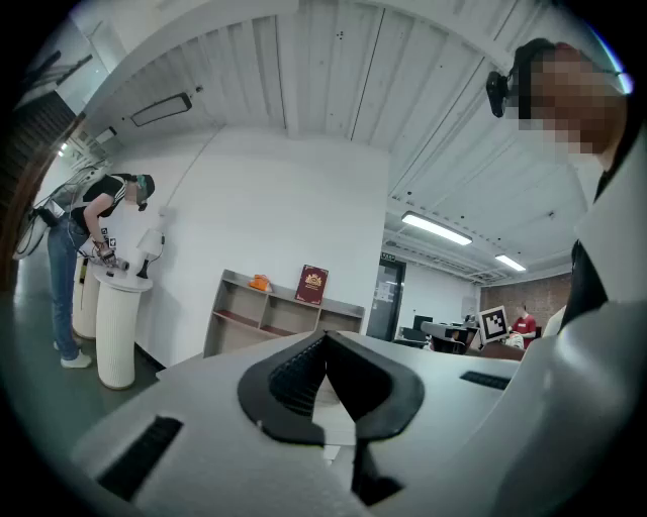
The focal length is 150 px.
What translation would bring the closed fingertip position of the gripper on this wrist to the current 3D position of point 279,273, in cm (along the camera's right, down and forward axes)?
(-29.4, 6.3, 88.5)

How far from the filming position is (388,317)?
3.466 meters

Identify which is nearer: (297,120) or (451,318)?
(297,120)

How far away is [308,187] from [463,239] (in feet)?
7.097

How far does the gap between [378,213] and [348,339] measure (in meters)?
1.217

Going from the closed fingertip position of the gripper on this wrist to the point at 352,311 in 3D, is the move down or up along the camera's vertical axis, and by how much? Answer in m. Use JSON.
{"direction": "down", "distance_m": 0.313}

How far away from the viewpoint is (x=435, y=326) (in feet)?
0.897

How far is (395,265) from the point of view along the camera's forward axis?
3.780m

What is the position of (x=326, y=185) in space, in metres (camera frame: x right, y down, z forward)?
(0.030, -0.581, 1.193)

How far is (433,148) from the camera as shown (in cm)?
117.2

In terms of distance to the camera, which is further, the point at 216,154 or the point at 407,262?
the point at 407,262

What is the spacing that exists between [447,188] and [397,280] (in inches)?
104.40

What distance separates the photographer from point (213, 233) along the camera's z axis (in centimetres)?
103.2

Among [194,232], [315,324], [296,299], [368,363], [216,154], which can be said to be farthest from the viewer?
[216,154]

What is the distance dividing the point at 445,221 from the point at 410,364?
9.473 ft

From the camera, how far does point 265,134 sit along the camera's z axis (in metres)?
1.332

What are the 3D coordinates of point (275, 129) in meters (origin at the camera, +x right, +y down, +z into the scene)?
(-0.514, -1.387, 1.362)

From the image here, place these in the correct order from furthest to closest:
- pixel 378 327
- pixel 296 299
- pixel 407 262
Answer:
pixel 407 262 > pixel 378 327 > pixel 296 299

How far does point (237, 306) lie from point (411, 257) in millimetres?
3736

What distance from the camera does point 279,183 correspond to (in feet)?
3.847

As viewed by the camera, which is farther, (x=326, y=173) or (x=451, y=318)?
(x=451, y=318)

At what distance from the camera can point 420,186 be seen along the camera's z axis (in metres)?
1.694

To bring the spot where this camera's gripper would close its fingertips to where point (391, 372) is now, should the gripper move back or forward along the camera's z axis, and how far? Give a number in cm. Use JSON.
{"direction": "back", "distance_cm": 5.5}

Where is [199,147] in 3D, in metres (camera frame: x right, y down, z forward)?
(-1.419, -1.251, 1.263)

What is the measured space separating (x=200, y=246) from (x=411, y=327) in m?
4.365

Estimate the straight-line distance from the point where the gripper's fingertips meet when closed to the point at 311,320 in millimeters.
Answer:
906

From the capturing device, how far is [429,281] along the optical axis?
364.9cm
